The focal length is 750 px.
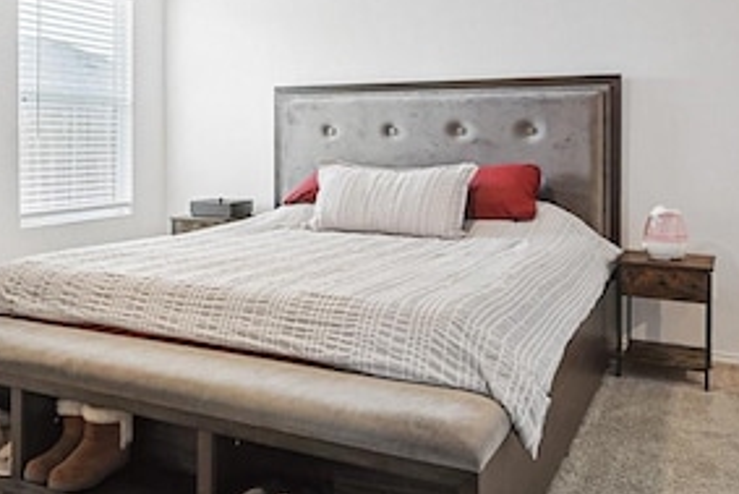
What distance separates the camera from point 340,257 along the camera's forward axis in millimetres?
2877

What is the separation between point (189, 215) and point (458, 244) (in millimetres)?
2408

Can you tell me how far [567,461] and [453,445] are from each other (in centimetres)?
119

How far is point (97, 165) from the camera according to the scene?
15.2 feet

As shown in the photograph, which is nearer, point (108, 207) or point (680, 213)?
point (680, 213)

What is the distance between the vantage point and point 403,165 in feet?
13.8

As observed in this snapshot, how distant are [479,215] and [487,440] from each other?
2.11 metres

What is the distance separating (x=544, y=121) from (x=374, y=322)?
2269 mm

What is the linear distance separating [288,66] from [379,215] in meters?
1.58

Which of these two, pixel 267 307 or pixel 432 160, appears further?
pixel 432 160

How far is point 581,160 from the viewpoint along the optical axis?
12.5ft

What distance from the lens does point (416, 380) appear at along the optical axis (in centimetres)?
186

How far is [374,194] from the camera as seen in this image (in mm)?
3592

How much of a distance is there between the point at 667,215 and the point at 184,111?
3.14m

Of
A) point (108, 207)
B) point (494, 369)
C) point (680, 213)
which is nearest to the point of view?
point (494, 369)

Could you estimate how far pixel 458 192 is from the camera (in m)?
3.52

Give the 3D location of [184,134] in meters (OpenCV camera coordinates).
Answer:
(-1.29, -0.79, 5.05)

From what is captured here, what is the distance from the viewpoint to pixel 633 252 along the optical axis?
3.77 meters

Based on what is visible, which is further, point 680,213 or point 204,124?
point 204,124

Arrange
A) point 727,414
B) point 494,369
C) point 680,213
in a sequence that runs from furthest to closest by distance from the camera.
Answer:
point 680,213 → point 727,414 → point 494,369

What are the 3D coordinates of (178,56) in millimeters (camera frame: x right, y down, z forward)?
(-1323, -1326, 4979)

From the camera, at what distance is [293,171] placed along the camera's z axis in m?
4.59

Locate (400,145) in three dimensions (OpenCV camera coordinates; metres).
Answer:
(0.17, -0.59, 4.22)
